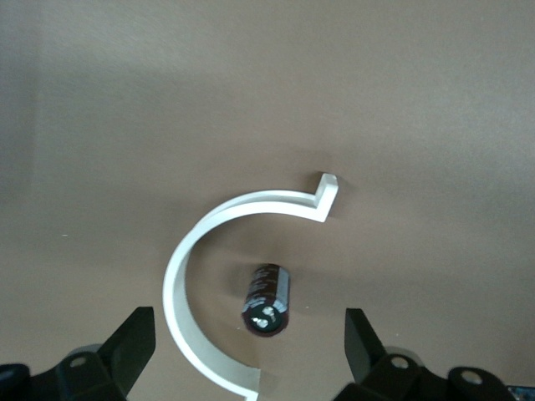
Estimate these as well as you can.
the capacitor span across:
3 cm
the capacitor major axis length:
5 cm
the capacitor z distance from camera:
20 cm
